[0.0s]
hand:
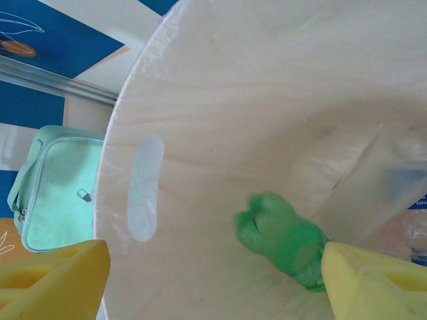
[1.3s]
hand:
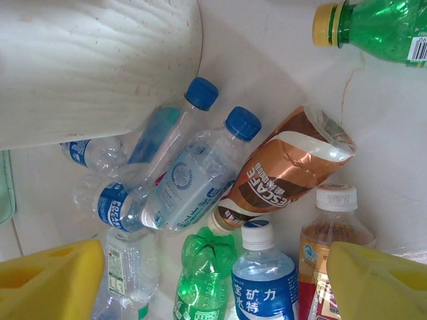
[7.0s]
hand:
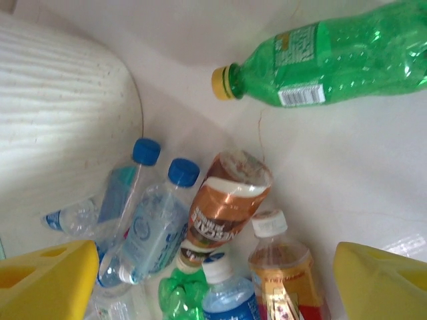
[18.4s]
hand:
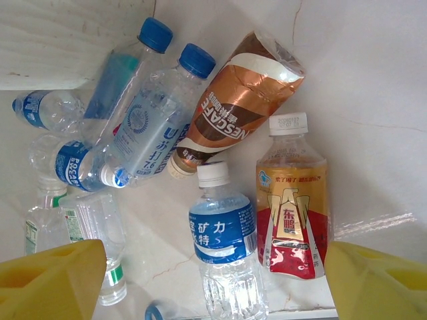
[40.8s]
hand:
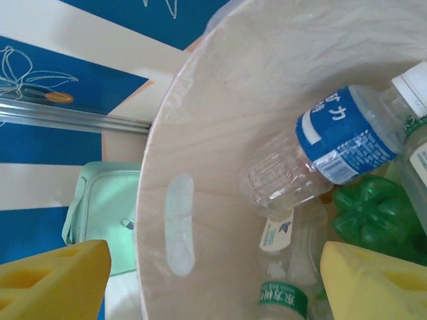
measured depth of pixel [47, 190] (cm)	64.7
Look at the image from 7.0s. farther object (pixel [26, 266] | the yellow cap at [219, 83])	yellow cap at [219, 83]
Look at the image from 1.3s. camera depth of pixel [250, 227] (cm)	24.6
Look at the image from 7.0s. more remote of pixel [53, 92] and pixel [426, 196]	pixel [53, 92]
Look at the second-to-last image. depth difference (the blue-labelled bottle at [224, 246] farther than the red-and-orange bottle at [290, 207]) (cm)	3.1
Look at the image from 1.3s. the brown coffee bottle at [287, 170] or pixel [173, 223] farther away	pixel [173, 223]
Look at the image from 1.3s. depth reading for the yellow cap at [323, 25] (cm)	19.0
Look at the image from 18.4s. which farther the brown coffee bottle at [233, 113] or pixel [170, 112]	pixel [170, 112]
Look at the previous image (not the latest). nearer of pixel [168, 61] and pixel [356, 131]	pixel [356, 131]
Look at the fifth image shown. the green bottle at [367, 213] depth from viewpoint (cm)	19.9
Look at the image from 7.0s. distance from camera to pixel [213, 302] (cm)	26.3
